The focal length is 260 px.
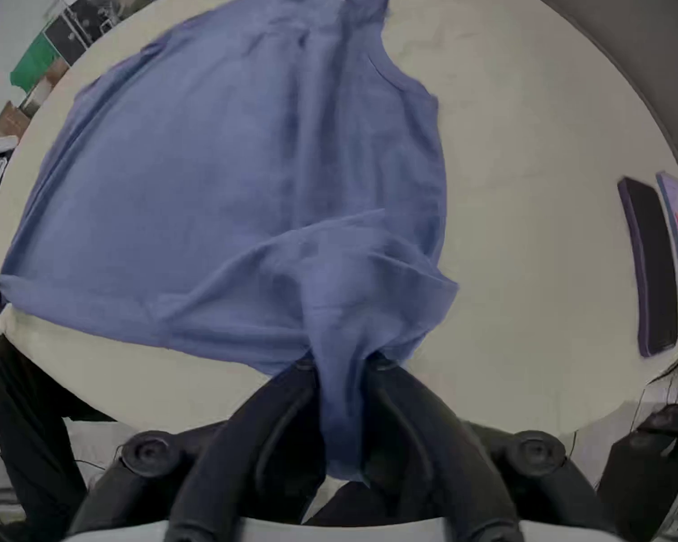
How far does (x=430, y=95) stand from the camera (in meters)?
0.133

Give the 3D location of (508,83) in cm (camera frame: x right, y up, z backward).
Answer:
(16.8, 17.9, -16.8)

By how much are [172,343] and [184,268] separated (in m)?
0.065

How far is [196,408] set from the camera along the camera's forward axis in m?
0.139

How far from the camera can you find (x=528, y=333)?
0.130 metres

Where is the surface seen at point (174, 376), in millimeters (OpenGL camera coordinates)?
(-112, -75, -145)

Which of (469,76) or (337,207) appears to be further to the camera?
(469,76)

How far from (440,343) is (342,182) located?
0.341ft

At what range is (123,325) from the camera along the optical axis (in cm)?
14.8

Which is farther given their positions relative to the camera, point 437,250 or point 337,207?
point 437,250

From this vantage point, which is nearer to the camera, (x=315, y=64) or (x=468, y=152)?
(x=315, y=64)

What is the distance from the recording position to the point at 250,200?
120mm

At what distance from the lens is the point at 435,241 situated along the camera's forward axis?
0.145 m

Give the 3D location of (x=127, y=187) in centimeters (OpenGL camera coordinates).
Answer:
(-13.9, 5.1, -12.4)

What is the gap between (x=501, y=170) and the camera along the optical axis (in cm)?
14.9

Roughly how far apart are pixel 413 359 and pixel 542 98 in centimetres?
27.6

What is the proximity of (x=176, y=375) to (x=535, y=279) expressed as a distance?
245 mm

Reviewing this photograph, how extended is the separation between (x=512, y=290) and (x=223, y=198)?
175mm

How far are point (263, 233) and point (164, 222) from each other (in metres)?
0.064

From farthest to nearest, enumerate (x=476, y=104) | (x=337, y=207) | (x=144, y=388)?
(x=476, y=104) → (x=144, y=388) → (x=337, y=207)

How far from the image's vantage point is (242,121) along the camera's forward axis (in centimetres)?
12.6

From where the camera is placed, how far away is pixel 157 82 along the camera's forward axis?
13.4 centimetres

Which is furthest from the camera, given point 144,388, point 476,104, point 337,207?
point 476,104
